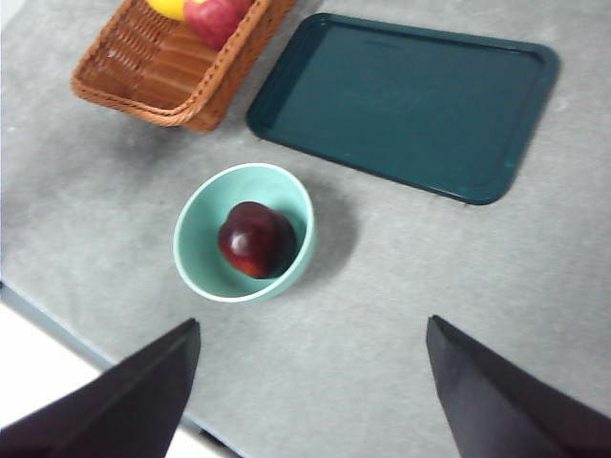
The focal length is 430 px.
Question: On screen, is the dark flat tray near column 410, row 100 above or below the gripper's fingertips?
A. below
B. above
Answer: B

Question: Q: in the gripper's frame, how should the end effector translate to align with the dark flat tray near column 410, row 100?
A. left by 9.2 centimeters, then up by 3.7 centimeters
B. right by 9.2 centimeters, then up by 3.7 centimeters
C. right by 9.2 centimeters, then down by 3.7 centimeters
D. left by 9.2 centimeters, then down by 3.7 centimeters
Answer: B

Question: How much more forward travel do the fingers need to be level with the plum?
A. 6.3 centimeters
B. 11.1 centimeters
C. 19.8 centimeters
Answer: C

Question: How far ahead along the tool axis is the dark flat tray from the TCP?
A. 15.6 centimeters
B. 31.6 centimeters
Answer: B

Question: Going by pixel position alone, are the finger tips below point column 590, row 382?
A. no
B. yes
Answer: A

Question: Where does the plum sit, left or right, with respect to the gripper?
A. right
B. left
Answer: B

